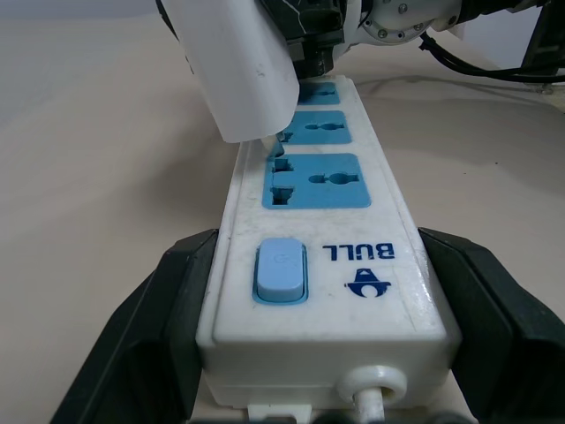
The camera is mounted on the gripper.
pixel (395, 285) or pixel (372, 165) nearer to camera pixel (395, 285)
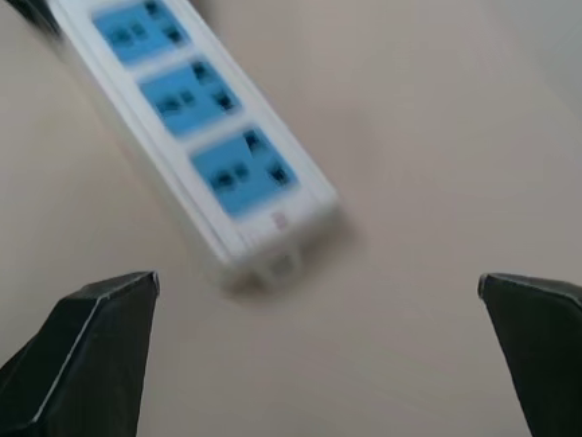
pixel (78, 381) or pixel (241, 296) nearer to camera pixel (78, 381)
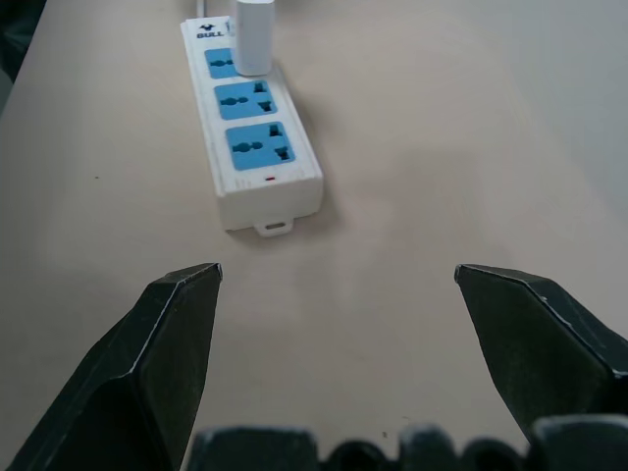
pixel (268, 260) or pixel (160, 440) nearer to camera pixel (160, 440)
